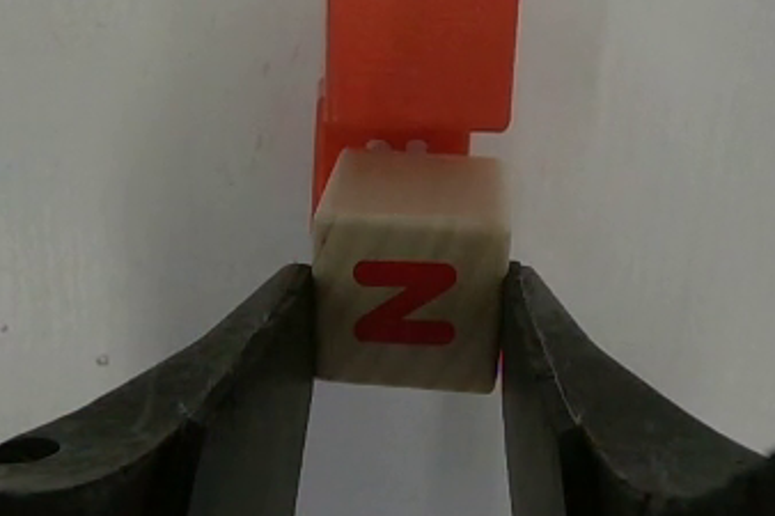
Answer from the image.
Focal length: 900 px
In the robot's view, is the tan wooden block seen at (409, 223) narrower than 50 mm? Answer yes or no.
yes
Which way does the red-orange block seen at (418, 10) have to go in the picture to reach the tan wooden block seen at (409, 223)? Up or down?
down
